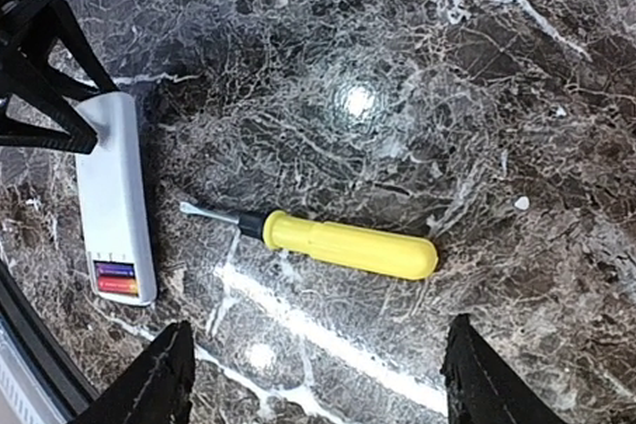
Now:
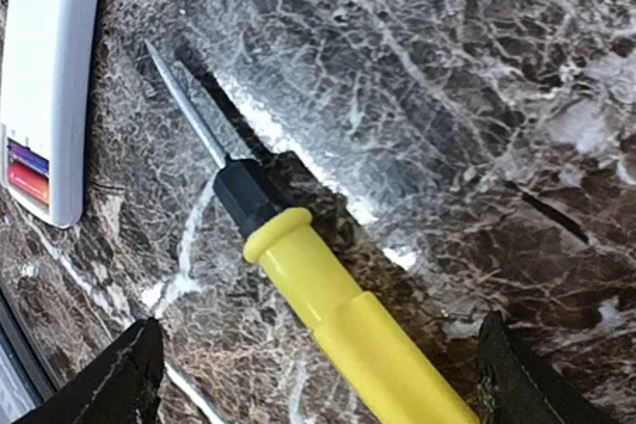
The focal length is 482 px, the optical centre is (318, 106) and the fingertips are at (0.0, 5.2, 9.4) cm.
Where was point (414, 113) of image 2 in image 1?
[322, 166]
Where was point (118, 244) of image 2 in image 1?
[183, 299]
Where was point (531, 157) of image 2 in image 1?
[373, 167]
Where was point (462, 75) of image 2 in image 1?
[337, 144]
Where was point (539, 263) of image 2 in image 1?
[392, 212]
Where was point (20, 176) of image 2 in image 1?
[109, 281]
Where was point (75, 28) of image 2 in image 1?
[133, 180]
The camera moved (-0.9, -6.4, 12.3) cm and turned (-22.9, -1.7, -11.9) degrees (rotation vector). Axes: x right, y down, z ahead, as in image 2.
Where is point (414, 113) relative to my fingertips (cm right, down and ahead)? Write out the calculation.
Match in image 1: (322, 166)
Lens distortion: small
Without the rotation = (322, 166) rotated by (22.9, 1.7, 11.9) degrees = (345, -28)
Disparity in y = -28 - 113 = -141 px
Pixels from centre = -28 - 106 = -134 px
Depth = (focal length * move down - pixels from centre * move ahead) / disparity = (482 * (-6.4) - (-134) * 12.3) / (-141) = (-3084.8 - (-1648.2)) / (-141) = -1436.6 / (-141) = 10.2 cm
Right of the camera = (x - centre x) * depth / focal length = (414 - 318) * 10.2 / 482 = 2.0 cm
Down from the camera = (y - centre y) * depth / focal length = (113 - 106) * 10.2 / 482 = 0.1 cm
From the fingertips = (right, down, depth) - fingertips = (2.0, 0.1, 10.2) - (0.0, 5.2, 9.4) = (2.0, -5.1, 0.8) cm
Between the fingers? no
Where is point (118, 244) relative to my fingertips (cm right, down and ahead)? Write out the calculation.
Match in image 1: (183, 299)
Lens distortion: large, but it has little effect on this depth
Without the rotation = (183, 299) rotated by (22.9, 1.7, 11.9) degrees = (191, 70)
Disparity in y = 70 - 244 = -174 px
Pixels from centre = 70 - 106 = -36 px
Depth = (focal length * move down - pixels from centre * move ahead) / disparity = (482 * (-6.4) - (-36) * 12.3) / (-174) = (-3084.8 - (-442.8)) / (-174) = -2642 / (-174) = 15.2 cm
Right of the camera ≈ -6.9 cm
Down from the camera ≈ 4.8 cm
From the fingertips = (right, down, depth) - fingertips = (-6.9, 4.8, 15.2) - (0.0, 5.2, 9.4) = (-6.9, -0.4, 5.8) cm
Between the fingers? no
